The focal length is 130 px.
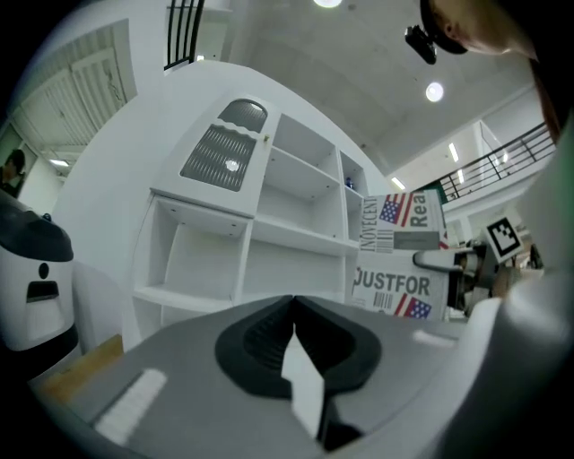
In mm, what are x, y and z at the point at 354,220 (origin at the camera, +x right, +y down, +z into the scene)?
(462, -65, 907)

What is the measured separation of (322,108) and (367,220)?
5081mm

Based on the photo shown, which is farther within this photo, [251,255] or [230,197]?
[251,255]

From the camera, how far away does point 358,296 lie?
0.739ft

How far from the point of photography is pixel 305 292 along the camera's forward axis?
72.2 centimetres

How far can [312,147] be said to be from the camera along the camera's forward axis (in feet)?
2.74

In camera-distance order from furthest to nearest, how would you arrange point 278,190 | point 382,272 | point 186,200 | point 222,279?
1. point 278,190
2. point 222,279
3. point 186,200
4. point 382,272

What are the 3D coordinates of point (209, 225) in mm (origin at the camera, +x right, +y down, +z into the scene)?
(-303, -14, 467)

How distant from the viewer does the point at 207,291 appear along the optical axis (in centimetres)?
51.1

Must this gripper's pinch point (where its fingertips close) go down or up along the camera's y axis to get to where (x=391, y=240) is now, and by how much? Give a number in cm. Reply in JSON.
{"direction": "up", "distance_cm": 3.2}

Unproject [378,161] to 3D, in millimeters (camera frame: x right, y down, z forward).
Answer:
(3437, -2635, 4408)

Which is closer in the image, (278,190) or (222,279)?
(222,279)

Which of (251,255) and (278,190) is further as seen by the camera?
(278,190)

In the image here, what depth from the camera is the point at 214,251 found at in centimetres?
56.7

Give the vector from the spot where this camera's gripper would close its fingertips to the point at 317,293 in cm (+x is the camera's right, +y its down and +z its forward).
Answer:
(16.2, 33.5, 65.0)

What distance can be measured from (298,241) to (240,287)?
0.33 m

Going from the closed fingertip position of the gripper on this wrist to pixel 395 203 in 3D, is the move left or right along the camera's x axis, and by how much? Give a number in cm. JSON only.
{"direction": "right", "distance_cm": 21.3}

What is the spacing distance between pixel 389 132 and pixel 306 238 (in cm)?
625.2

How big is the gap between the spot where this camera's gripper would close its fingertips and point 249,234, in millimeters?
315

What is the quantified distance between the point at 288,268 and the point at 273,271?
0.08 meters

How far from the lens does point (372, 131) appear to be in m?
3.89

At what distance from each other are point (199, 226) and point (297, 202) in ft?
1.81

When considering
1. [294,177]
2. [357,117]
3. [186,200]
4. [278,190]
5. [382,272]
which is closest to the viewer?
[382,272]

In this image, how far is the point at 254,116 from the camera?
1.691ft

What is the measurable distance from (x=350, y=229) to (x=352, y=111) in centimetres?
489.0

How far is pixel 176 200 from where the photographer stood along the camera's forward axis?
31.1 centimetres

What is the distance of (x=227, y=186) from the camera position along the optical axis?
15.24 inches
